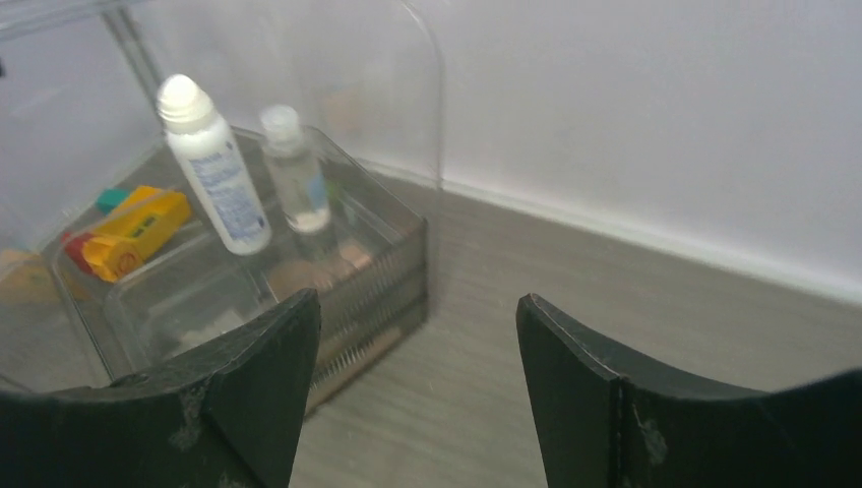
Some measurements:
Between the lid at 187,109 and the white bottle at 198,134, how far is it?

1.8 cm.

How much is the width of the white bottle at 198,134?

4.2 cm.

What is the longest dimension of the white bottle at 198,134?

15.8 cm.

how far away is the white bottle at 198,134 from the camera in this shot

30.1 cm.

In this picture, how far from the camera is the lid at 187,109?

29.0 cm.

